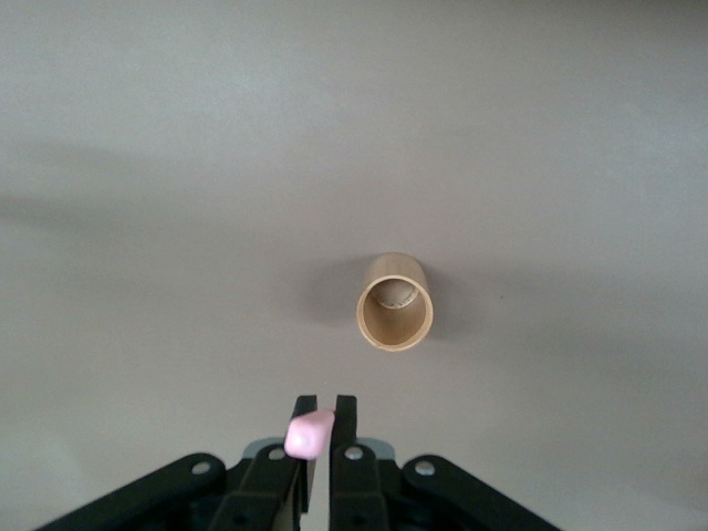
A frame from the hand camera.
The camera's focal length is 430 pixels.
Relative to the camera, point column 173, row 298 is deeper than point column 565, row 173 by 8.3 cm.
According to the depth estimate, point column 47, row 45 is 52.8 cm from the camera.
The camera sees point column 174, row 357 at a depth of 61.8 cm.
